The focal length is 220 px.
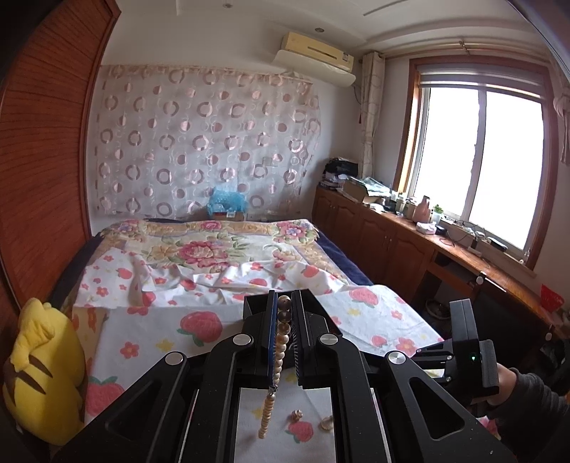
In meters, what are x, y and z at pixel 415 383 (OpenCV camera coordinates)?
(0.043, 0.047, 0.051)

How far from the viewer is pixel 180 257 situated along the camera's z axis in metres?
1.033

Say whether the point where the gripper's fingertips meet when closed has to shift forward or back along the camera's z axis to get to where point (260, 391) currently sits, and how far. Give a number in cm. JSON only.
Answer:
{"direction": "forward", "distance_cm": 12.9}

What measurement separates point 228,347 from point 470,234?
1.795 meters

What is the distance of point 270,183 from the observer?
7.195 ft

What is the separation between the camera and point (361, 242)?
182.6cm

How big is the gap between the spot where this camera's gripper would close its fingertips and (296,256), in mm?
1144

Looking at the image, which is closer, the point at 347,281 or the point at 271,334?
the point at 271,334

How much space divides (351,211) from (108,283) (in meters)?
1.888

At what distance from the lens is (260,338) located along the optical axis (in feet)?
0.275

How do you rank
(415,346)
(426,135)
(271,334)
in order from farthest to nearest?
(426,135) > (415,346) > (271,334)

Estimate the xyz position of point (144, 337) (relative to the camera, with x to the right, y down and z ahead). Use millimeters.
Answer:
(-239, 163, 292)

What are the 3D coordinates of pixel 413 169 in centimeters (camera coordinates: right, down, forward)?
(128.2, -72.5, 183.3)

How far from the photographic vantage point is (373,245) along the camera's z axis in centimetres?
169.6

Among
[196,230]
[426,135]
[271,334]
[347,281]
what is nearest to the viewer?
[271,334]

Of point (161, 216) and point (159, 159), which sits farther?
point (161, 216)

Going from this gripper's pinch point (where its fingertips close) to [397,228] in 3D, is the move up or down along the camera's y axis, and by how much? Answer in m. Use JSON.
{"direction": "up", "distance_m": 0.135}

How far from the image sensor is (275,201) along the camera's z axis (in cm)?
228.6

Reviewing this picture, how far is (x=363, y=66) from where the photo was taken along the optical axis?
175.0cm

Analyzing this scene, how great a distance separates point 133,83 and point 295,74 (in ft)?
5.258

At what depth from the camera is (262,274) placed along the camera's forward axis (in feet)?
3.356

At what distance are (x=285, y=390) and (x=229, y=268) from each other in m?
0.771

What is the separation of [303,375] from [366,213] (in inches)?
73.22

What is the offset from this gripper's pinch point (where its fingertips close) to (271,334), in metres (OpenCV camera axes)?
(-0.005, 0.004, -0.045)

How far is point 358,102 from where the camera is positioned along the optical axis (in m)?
2.122

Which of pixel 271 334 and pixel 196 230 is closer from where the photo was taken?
pixel 271 334

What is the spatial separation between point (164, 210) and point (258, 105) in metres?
1.365
